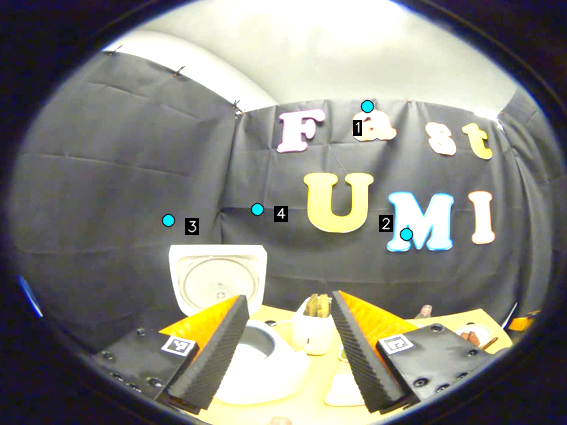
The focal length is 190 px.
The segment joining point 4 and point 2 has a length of 0.808m.
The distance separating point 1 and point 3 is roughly 1.368m.
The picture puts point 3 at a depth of 0.847m.
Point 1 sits 0.914m from the camera.
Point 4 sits 1.059m from the camera.
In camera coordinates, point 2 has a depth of 0.774m.
